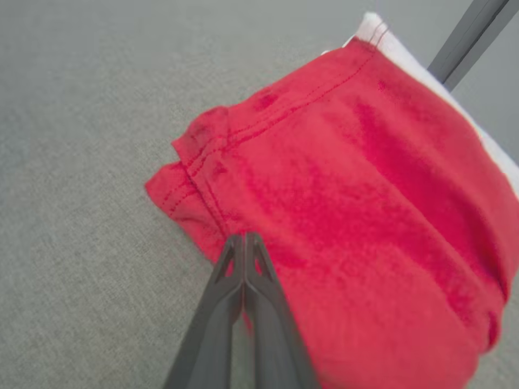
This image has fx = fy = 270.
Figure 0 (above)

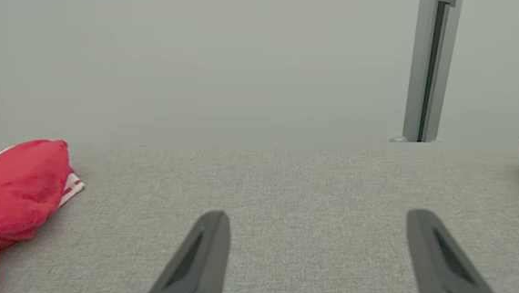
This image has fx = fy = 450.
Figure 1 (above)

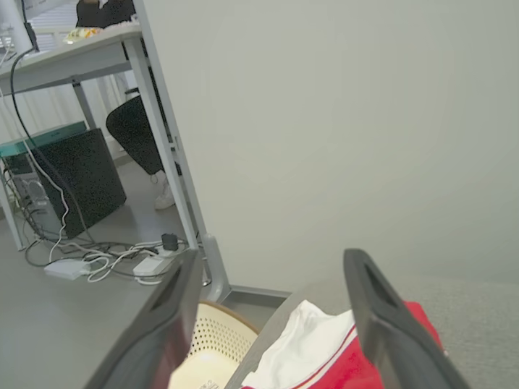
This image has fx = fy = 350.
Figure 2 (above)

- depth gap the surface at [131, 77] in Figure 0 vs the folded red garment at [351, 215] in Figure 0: 8.7 cm
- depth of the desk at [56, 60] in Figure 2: 106.4 cm
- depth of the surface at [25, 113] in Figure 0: 17.3 cm
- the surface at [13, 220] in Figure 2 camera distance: 160.1 cm
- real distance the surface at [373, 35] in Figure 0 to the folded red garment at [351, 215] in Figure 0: 11.1 cm
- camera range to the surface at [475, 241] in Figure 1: 28.8 cm
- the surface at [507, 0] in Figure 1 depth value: 68.1 cm
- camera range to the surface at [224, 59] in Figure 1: 78.3 cm
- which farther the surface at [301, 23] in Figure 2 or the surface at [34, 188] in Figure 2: The surface at [34, 188] in Figure 2
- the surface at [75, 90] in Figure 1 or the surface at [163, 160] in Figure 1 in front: The surface at [163, 160] in Figure 1
